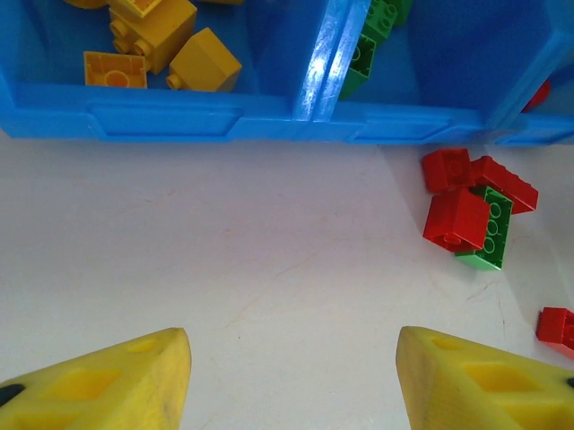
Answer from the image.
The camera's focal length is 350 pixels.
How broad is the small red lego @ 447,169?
37 mm wide.
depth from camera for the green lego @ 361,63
Roughly 243 mm from the viewpoint.
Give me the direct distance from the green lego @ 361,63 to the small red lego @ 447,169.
Roughly 108 mm.
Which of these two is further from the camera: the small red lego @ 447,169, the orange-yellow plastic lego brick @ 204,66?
It would be the small red lego.
